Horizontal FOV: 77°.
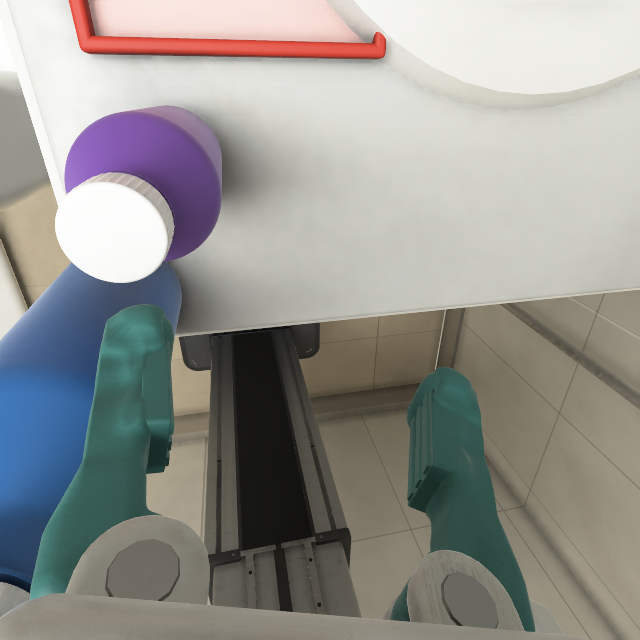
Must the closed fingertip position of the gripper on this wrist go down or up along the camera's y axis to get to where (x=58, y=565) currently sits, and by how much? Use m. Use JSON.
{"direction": "down", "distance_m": 0.020}

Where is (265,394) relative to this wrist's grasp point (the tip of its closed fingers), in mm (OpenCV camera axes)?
(-116, 153, 783)

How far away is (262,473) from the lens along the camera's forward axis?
2.347 ft

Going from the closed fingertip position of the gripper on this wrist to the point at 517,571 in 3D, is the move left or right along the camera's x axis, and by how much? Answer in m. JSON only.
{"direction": "right", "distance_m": 0.042}

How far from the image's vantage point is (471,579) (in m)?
0.068

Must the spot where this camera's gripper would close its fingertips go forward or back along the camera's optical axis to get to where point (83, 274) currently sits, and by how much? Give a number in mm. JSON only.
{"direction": "forward", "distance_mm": 108}

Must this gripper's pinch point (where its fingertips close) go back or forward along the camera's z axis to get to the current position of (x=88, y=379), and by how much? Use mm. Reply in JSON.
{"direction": "forward", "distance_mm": 35}

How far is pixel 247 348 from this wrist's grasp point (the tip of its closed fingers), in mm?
969

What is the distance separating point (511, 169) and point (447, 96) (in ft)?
0.270

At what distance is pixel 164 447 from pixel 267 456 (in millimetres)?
706

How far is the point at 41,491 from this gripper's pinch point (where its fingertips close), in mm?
96

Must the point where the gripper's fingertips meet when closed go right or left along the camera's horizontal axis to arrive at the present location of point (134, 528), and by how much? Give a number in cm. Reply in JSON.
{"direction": "left", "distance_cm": 2.1}

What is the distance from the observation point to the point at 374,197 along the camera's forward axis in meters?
0.311

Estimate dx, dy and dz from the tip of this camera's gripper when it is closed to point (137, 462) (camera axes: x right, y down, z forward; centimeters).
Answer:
(-2.6, 1.2, -5.0)

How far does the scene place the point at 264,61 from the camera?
254 millimetres

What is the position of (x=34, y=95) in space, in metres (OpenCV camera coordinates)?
(-0.177, -0.139, 0.250)

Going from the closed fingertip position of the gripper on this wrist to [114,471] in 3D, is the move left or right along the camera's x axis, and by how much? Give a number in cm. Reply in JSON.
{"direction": "left", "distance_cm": 2.9}

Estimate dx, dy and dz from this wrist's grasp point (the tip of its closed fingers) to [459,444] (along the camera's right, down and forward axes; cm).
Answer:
(4.1, 1.7, -2.3)

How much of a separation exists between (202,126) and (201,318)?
0.153 metres

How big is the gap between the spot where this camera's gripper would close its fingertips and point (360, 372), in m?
1.535
